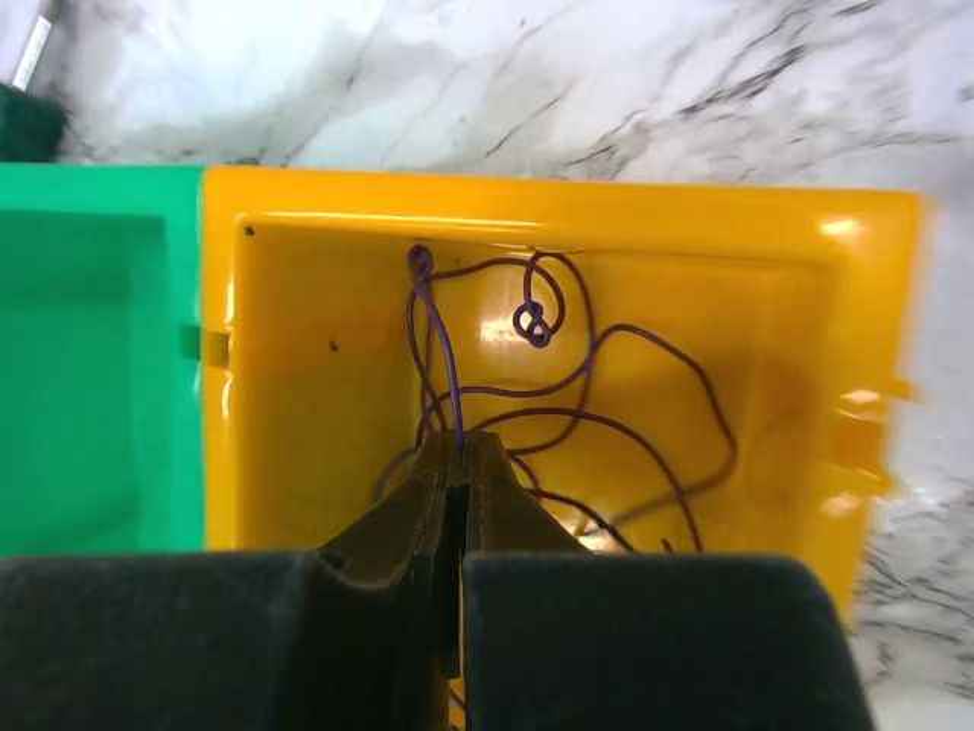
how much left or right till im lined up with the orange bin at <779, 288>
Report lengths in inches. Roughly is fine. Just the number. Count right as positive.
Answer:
+3
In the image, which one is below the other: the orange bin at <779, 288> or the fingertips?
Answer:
the fingertips
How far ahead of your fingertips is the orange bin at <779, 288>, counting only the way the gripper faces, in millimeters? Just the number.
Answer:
30
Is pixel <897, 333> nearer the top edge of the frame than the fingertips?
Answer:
yes
